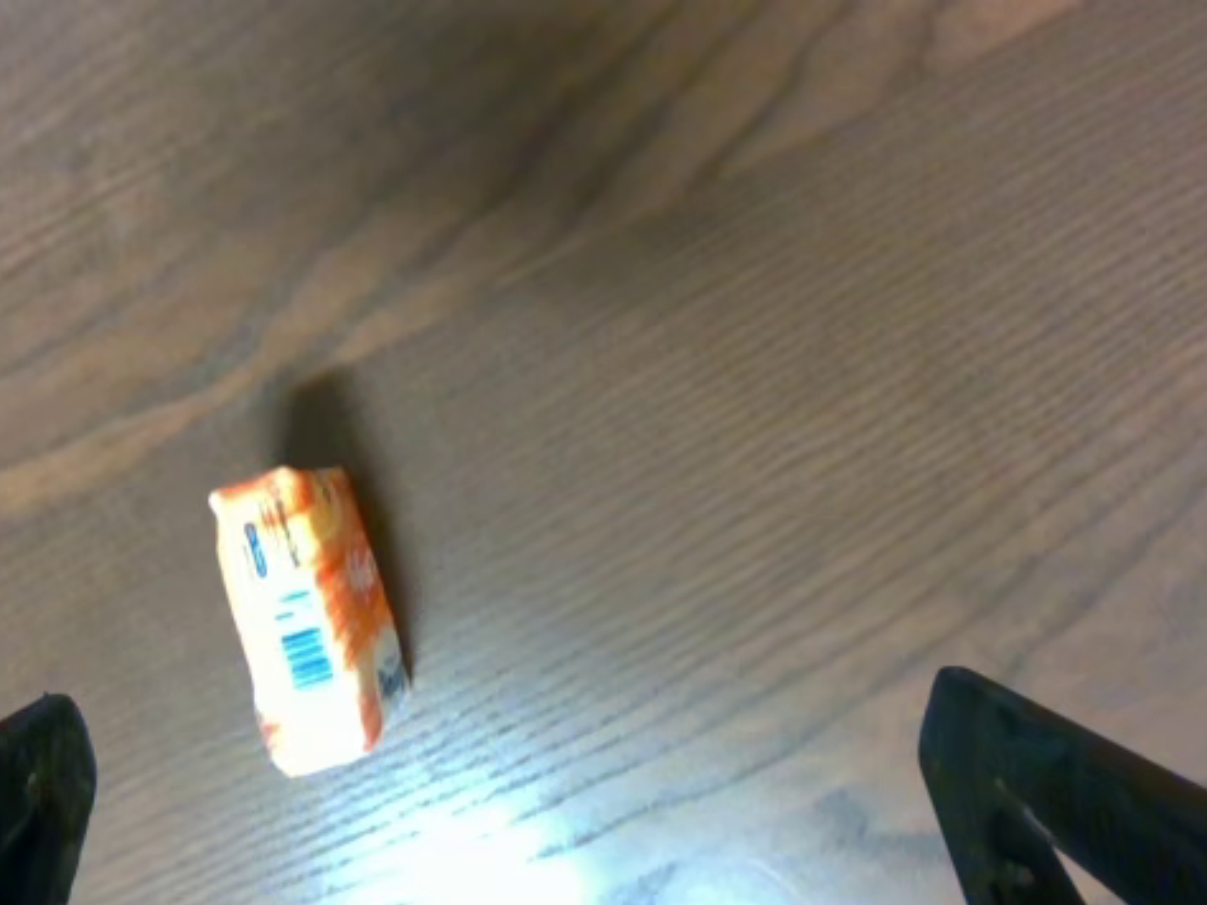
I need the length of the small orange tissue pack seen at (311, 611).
I'd put the small orange tissue pack seen at (311, 611) at 0.074 m.
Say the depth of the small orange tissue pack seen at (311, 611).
Looks like 0.205 m.
